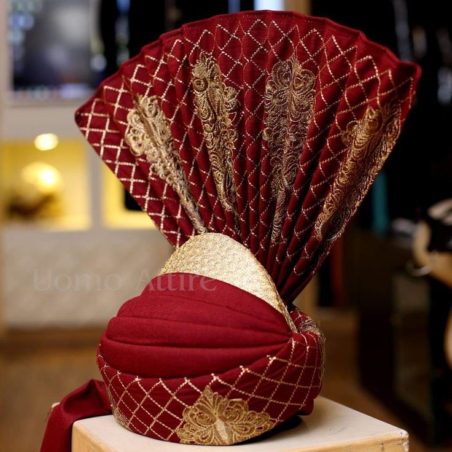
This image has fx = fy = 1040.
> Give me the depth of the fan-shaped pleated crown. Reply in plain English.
Its depth is about 113.9 cm.
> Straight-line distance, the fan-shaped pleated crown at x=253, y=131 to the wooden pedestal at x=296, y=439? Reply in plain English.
Approximately 33.3 cm.
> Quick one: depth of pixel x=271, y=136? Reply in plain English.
It's 114.5 cm away.
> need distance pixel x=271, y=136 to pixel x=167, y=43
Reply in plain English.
Around 16.0 cm.
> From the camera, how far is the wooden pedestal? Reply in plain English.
It's roughly 107.4 cm from the lens.
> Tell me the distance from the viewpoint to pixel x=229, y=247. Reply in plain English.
Roughly 111.4 cm from the viewpoint.
